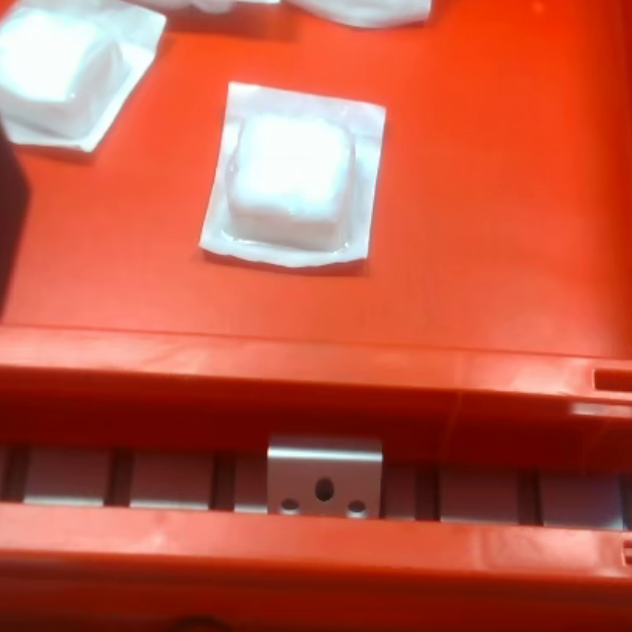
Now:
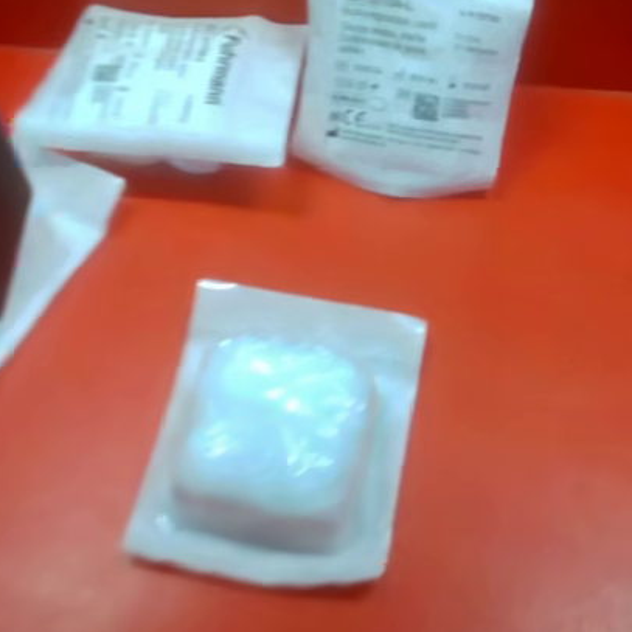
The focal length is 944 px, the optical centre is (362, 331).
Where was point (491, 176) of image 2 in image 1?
[427, 10]
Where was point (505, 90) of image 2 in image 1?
out of view
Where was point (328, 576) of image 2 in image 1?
[331, 262]
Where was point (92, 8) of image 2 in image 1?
out of view
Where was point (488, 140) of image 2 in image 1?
out of view
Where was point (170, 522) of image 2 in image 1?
[228, 235]
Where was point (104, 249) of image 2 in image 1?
[157, 68]
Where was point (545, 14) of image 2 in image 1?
out of view
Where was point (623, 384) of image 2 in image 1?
[518, 144]
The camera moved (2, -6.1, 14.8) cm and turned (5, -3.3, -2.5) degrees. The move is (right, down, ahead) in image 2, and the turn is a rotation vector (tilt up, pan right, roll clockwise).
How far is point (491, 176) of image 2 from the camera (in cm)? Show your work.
In image 1: (427, 10)
Lens distortion: small
Without the rotation = (427, 10) rotated by (-5, 3.3, 2.5) degrees = (492, 102)
Disparity in y = 102 - 176 = -74 px
Pixels from centre = 102 - 331 = -229 px
Depth = (focal length · move down - pixels from centre · move ahead) / disparity = (944 · (-6.1) - (-229) · 14.8) / (-74) = (-5758.4 - (-3389.2)) / (-74) = -2369.2 / (-74) = 32.0 cm
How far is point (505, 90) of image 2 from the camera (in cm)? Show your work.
In image 1: out of view, so can't triangulate
Depth ≈ 31.2 cm
